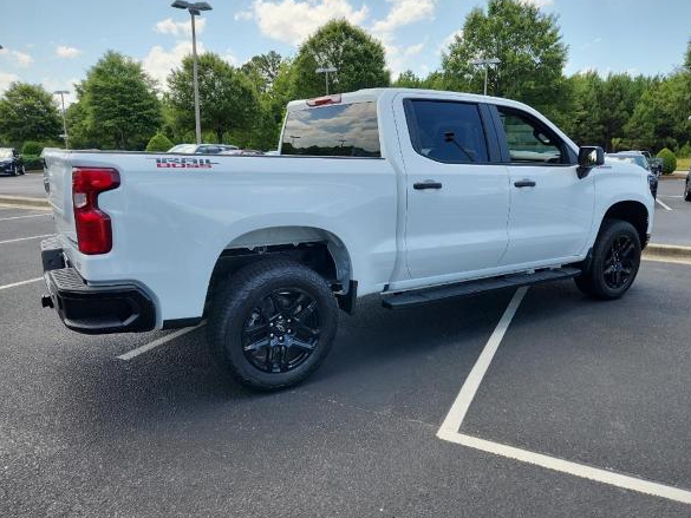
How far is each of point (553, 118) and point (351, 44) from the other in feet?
58.9

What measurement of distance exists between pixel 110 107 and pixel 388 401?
51332 millimetres

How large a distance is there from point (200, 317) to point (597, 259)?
4067mm

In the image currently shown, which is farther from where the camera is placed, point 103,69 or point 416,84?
point 416,84

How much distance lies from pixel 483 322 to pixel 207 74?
45943 mm

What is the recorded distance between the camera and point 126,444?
2.94 metres

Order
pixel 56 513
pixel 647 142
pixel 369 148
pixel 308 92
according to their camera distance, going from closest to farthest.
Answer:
1. pixel 56 513
2. pixel 369 148
3. pixel 308 92
4. pixel 647 142

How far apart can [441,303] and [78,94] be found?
73.4 meters

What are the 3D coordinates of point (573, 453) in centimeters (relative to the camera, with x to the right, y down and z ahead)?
(118, 101, 282)

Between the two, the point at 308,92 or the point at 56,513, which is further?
the point at 308,92

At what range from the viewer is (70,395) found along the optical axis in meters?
3.51

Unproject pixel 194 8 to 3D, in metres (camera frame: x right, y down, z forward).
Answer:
(-5.55, -9.19, 19.77)

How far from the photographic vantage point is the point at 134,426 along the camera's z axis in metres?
3.13

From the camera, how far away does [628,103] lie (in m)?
67.6

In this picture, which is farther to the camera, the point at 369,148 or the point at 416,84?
the point at 416,84

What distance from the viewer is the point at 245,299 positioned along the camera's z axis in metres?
3.26

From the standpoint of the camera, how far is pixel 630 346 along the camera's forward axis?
172 inches

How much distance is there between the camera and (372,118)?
403cm

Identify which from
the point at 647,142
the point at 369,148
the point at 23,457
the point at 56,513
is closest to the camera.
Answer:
the point at 56,513

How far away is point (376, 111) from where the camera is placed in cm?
399

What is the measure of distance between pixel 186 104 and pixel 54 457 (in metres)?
45.3

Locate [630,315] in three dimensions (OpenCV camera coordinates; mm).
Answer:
(2719, 541, 5181)

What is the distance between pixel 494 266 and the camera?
4.62m
